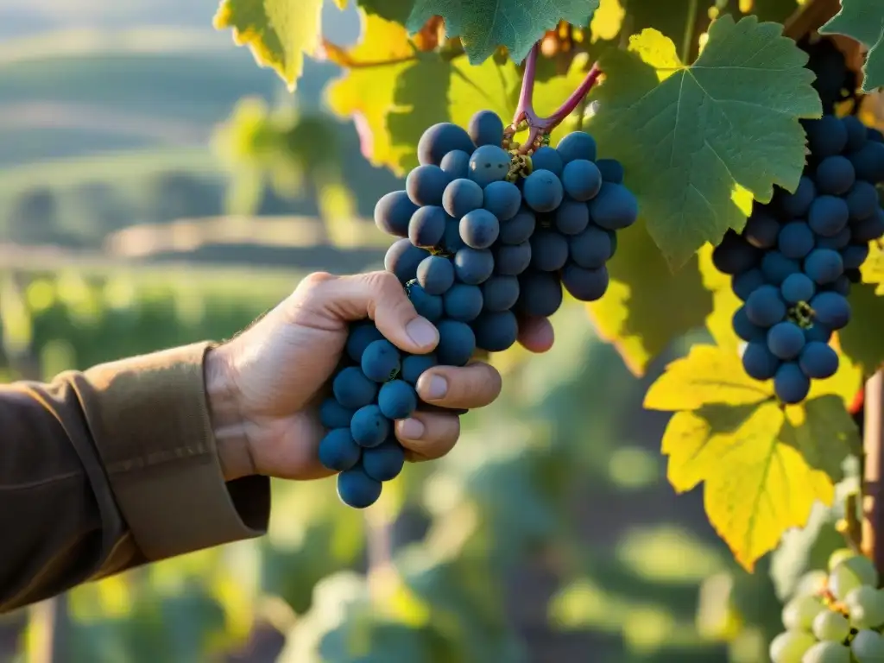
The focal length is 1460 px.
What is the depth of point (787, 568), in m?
0.853
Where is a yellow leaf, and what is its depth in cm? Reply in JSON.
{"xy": [749, 472], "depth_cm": 71.9}
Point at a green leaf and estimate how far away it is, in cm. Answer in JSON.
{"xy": [706, 127], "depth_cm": 62.9}
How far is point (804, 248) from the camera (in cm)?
66.5
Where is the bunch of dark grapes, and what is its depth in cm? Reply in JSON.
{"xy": [471, 273], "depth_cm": 61.7}
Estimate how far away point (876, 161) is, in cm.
67.1
